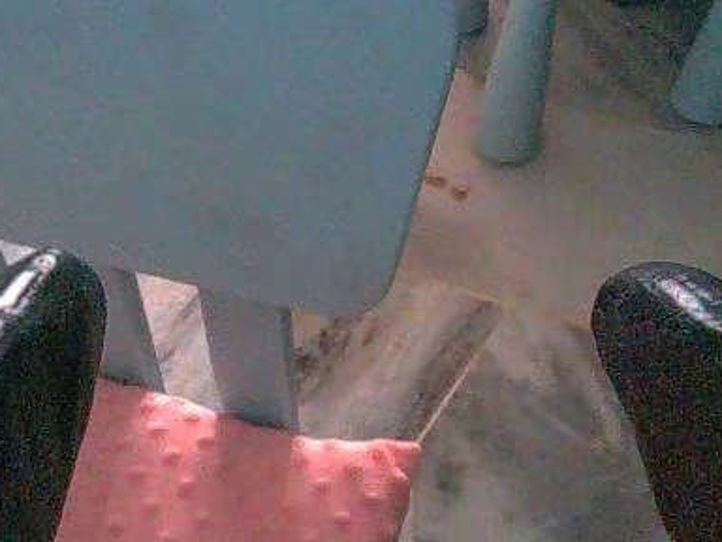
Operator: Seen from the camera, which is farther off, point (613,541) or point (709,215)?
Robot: point (709,215)
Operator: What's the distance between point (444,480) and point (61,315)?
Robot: about 745 millimeters
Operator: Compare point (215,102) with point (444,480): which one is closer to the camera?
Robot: point (215,102)
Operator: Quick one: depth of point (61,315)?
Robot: about 85 millimeters
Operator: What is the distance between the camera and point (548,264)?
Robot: about 902 millimeters
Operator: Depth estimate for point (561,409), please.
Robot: about 824 millimeters
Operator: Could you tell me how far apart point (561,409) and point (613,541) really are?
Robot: about 133 millimeters
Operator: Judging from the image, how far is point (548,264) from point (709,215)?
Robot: about 194 millimeters
